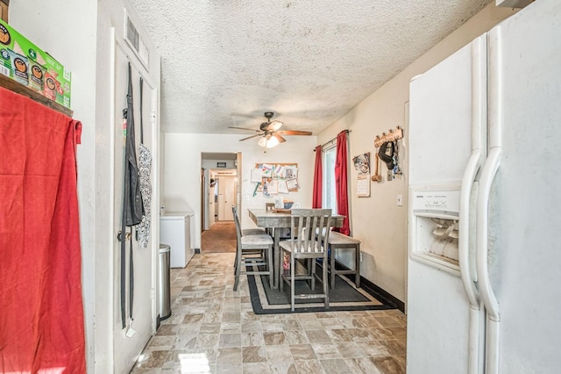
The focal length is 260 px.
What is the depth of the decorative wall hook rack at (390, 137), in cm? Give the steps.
Edges: (374, 143), (403, 130)
Real size: about 33.9 cm
Size in the image = sqrt((403 - 374)^2 + (143 - 130)^2) = 32 px
Distance = focal length * real size / size in the image = 260 * 33.9 / 32 = 275.4 cm
